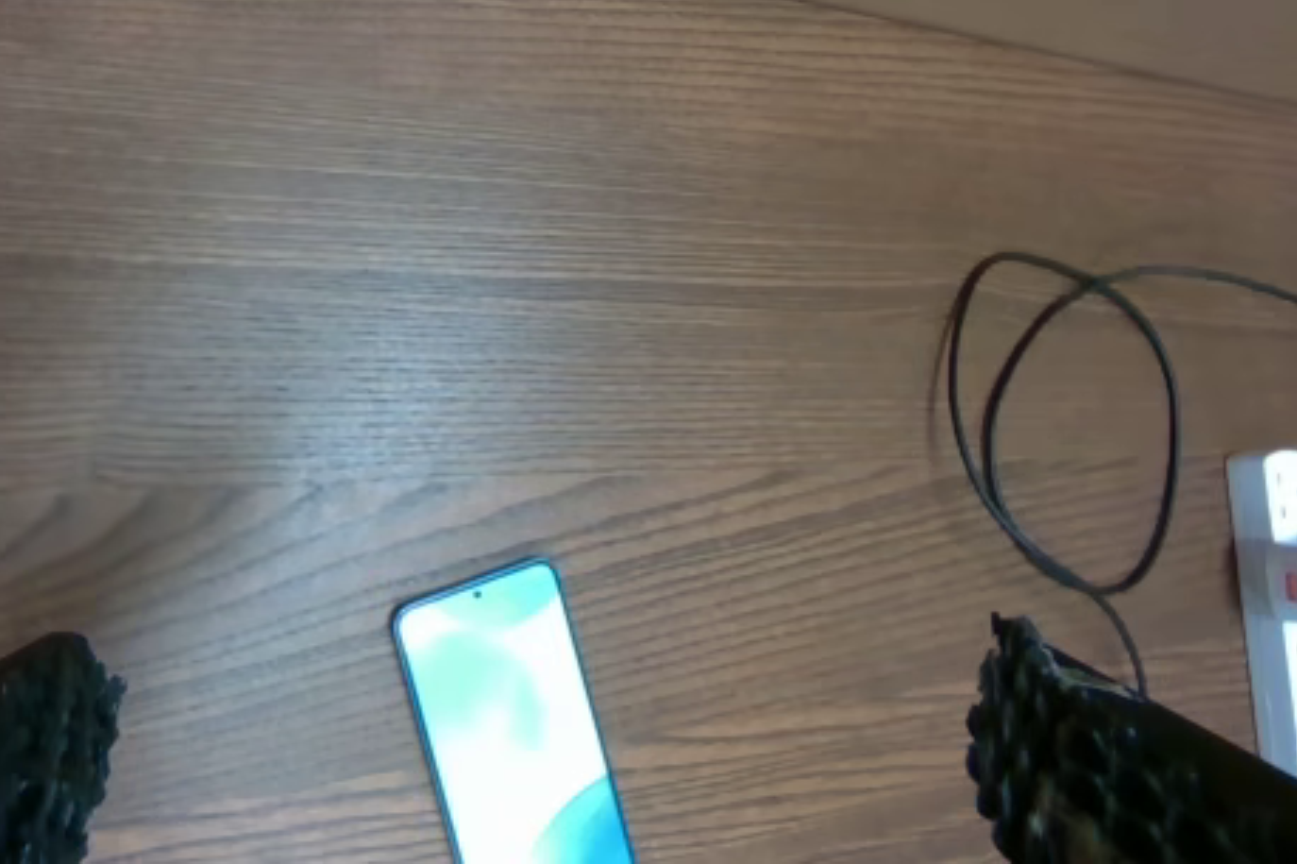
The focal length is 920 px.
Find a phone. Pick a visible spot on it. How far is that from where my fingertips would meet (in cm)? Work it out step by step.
Where the fingertips would meet: pixel (542, 681), depth ≈ 9.5 cm
Phone: pixel (482, 635), depth ≈ 39.0 cm
Forward = object depth - fingertip depth = 39.0 - 9.5 = 29.5 cm
Right of the fingertips ≈ -2.8 cm
Down from the fingertips ≈ 8.5 cm
Distance = sqrt(forward^2 + right^2 + down^2) = sqrt(29.5^2 + (-2.8)^2 + 8.5^2) = 30.8 cm
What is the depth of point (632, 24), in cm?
46.5
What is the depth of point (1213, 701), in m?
0.58
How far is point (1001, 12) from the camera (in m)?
0.53
